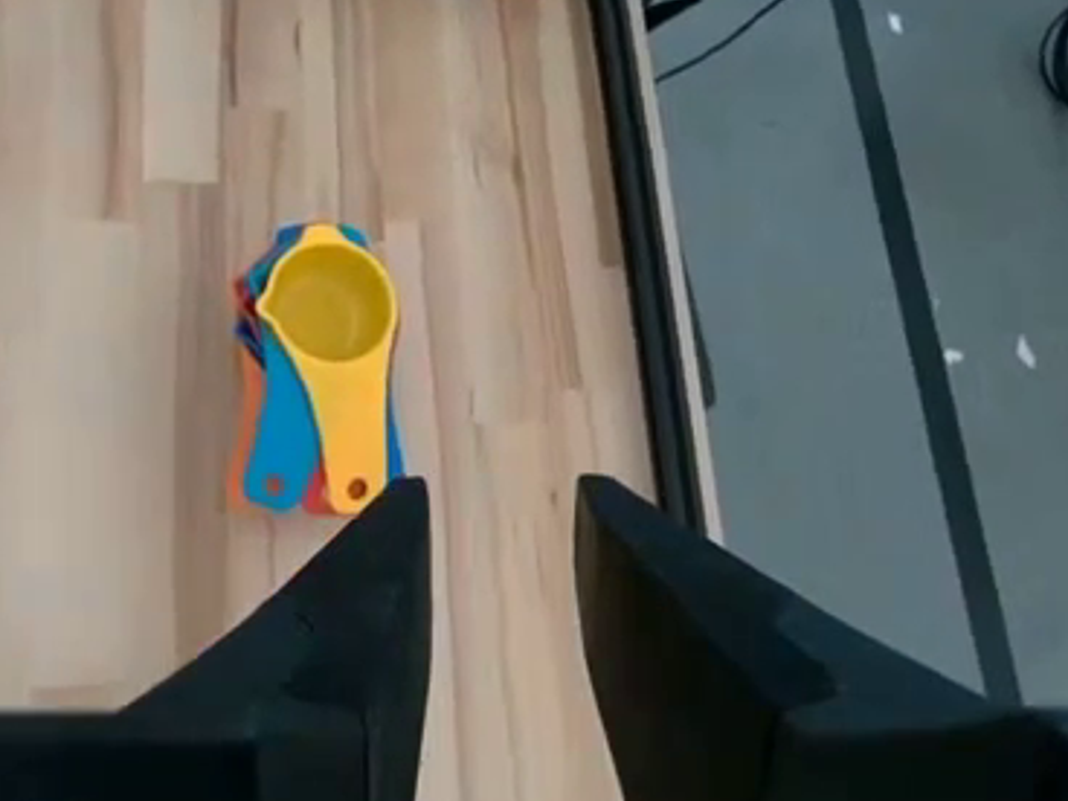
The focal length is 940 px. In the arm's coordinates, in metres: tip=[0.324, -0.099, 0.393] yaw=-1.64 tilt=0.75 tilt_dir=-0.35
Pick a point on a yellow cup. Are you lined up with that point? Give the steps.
Yellow cup: at (326, 303)
Spot straight below the gripper: (240, 659)
Offset right in the image ≈ 0.026 m
Offset up in the image ≈ 0.169 m
Image right, in the arm's axes = (cos(yaw), sin(yaw)) = (cos(-1.64), sin(-1.64)) = (-0.069, -0.998)
Image up, in the arm's axes = (-sin(yaw), cos(yaw)) = (0.998, -0.069)
Move = offset right × image right + offset up × image up = 0.026 × (-0.069, -0.998) + 0.169 × (0.998, -0.069) = (0.167, -0.038) m
Target = tip + move = (0.324, -0.099) + (0.167, -0.038) = (0.491, -0.137) m
Distance to move = √(0.167² + (-0.038)²) = 0.171 m
Lined up (within 0.02 m)? 0.171 ≥ 0.02, so no
